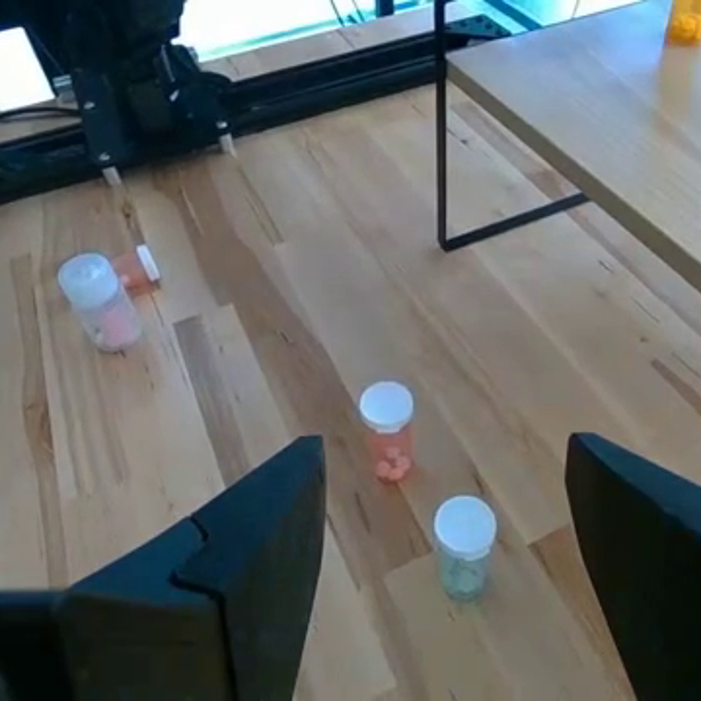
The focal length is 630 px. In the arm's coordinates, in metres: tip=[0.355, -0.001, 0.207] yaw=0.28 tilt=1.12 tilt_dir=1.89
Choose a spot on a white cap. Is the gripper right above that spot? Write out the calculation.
White cap: pixel (386, 405)
Where the gripper would land: below the image
Offset right in the image ≈ -0.028 m
Offset up in the image ≈ 0.135 m
Image right, in the arm's axes = (cos(yaw), sin(yaw)) = (cos(0.28), sin(0.28)) = (0.961, 0.276)
Image up, in the arm's axes = (-sin(yaw), cos(yaw)) = (-0.276, 0.961)
Move = offset right · image right + offset up · image up = -0.028 · (0.961, 0.276) + 0.135 · (-0.276, 0.961) = (-0.064, 0.122) m
Target = tip + move = (0.355, -0.001) + (-0.064, 0.122) = (0.291, 0.121) m
Length of the move = √((-0.064)² + 0.122²) = 0.138 m
Lined up (within 0.02 m)? 0.138 ≥ 0.02, so no
